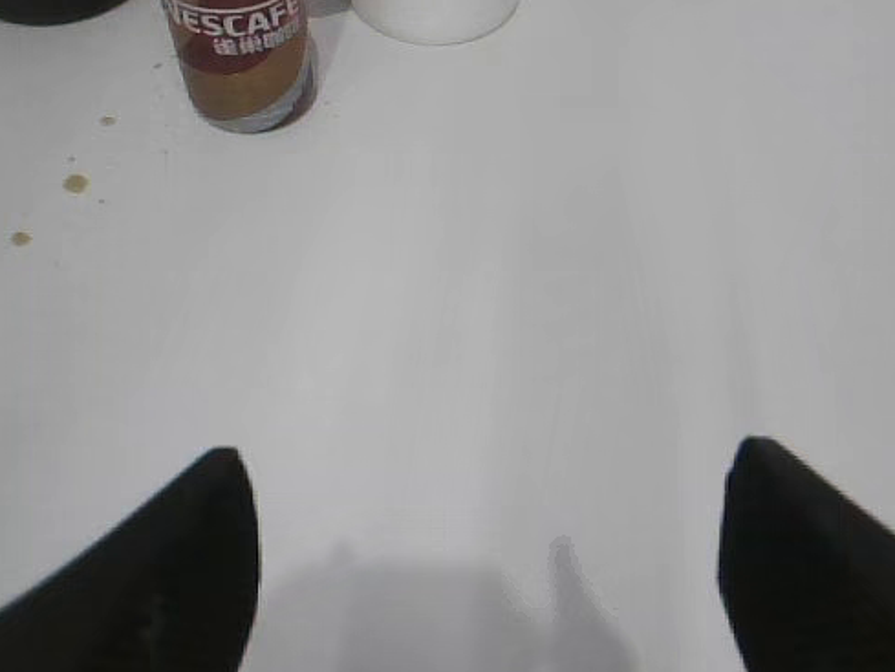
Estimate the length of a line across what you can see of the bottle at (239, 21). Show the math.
True size ≈ 5.2 cm
Edge pixels: (170, 30), (305, 13)
Size in the image = √((305 − 170)² + (30 − 13)²) = 136 px
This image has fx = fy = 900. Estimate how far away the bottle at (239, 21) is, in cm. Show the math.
Depth = focal length × true size ÷ size in the image = 900 × 5.2 ÷ 136 = 34.4 cm
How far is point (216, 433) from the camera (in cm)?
30.0
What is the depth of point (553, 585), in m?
0.28
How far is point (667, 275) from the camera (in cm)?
35.0
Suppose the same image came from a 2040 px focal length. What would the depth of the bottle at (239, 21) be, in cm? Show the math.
Depth = focal length × true size ÷ size in the image = 2040 × 5.2 ÷ 136 = 78.0 cm
